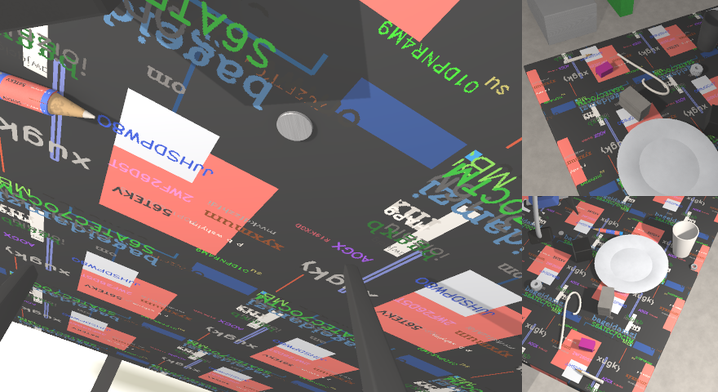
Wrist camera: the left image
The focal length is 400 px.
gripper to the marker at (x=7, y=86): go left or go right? The answer is left.
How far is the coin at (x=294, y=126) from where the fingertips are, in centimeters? The fingertips are 10cm from the coin at (x=294, y=126).
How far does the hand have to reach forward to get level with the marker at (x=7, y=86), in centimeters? 11cm.
